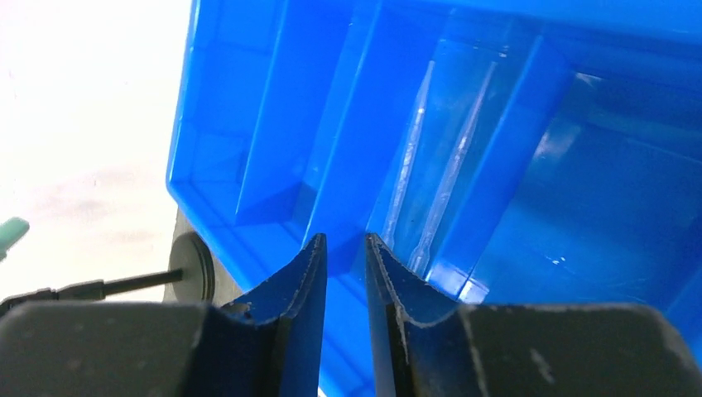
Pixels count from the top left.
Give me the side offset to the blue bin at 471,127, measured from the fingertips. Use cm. 7 right
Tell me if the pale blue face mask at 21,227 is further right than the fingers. No
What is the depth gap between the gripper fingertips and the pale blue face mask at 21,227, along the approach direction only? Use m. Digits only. 0.14
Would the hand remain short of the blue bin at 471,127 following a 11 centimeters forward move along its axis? No
